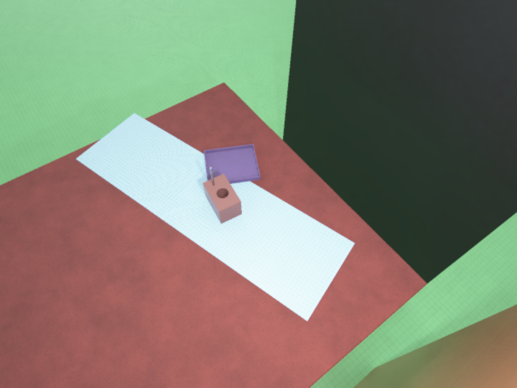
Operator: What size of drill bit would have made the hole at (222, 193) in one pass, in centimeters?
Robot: 2.7
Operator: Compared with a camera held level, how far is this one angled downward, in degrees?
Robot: 57
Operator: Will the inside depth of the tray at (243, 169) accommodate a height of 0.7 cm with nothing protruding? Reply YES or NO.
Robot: YES
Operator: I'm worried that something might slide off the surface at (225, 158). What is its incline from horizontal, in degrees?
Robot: 0
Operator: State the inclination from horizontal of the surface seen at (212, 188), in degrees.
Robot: 2
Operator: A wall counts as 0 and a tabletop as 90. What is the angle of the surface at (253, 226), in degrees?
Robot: 90
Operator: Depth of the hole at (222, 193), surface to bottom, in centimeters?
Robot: 3.0
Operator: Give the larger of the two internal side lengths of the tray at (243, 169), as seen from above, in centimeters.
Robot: 12.4
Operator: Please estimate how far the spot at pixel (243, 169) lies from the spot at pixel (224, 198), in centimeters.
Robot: 13.8
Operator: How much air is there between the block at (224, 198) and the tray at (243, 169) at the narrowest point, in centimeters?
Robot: 0.8
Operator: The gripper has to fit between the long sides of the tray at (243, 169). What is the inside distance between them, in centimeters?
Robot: 10.1
